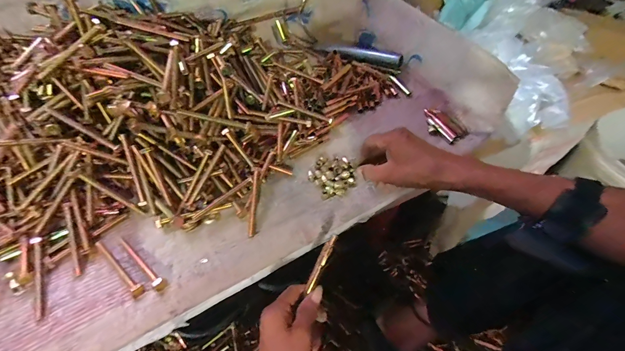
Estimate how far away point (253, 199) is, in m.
0.433
